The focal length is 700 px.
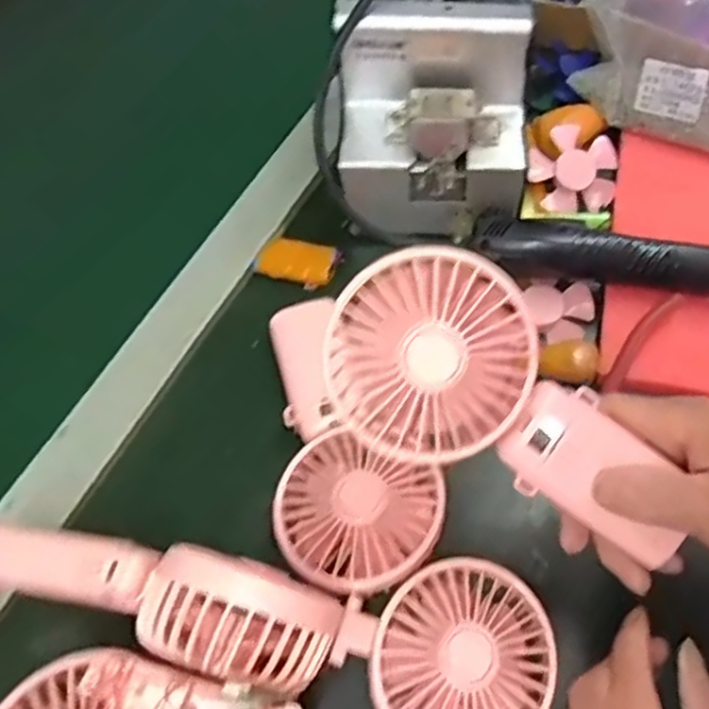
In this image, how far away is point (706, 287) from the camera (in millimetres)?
434

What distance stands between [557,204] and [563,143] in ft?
0.16

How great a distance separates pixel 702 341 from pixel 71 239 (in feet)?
2.11

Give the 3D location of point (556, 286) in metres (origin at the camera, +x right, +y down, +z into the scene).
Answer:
(0.142, -0.048, 0.472)

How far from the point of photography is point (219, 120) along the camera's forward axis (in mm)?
781

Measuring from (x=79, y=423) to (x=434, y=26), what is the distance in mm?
321

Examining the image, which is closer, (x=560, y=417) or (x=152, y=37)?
(x=560, y=417)

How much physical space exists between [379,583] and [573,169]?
32.7cm

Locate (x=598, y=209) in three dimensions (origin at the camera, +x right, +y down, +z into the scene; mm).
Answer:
(184, -111, 499)

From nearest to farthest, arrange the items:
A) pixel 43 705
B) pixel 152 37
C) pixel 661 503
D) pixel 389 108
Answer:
pixel 661 503 → pixel 43 705 → pixel 389 108 → pixel 152 37

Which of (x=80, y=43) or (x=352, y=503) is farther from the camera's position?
(x=80, y=43)

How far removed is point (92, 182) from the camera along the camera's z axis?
31.17 inches

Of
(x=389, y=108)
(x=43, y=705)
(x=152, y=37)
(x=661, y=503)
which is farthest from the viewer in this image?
(x=152, y=37)

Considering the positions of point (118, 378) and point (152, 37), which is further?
point (152, 37)

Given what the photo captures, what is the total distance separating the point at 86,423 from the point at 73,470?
0.091ft

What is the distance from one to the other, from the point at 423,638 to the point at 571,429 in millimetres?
128

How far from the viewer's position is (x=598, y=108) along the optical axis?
1.726 ft

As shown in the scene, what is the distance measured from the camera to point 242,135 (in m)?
0.79

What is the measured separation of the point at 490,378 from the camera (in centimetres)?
29.3

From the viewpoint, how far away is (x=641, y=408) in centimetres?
30.9

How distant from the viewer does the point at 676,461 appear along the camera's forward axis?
0.31 meters

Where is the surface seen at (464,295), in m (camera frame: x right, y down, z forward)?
(0.047, -0.025, 0.289)

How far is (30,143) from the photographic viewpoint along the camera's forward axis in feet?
2.52
